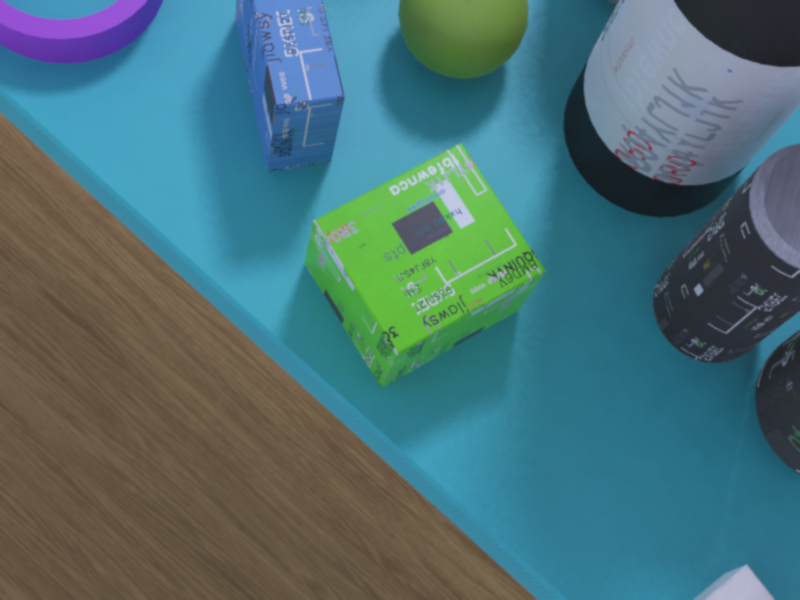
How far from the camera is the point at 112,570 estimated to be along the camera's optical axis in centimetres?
148.6

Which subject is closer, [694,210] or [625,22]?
[625,22]

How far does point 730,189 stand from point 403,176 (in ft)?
0.57

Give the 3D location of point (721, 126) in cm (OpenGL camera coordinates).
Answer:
(13.0, 7.0, -59.9)

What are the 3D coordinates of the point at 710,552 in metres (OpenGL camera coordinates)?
(0.136, -0.111, -0.648)

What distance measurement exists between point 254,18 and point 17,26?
11.2 cm

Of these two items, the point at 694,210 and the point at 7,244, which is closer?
the point at 694,210

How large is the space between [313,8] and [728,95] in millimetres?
178

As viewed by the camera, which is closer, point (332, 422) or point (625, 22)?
point (625, 22)

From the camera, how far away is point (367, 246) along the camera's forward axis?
61.3cm

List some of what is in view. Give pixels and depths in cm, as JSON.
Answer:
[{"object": "box", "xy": [291, 79], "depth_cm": 61.5}]

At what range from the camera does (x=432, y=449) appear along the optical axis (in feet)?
2.12

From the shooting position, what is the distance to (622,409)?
66.3 cm

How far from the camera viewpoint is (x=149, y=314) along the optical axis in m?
1.57

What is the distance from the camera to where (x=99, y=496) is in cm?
150.7

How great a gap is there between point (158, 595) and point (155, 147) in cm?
90.0

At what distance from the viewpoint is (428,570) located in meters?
1.53

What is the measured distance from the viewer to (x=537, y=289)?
67.6 cm
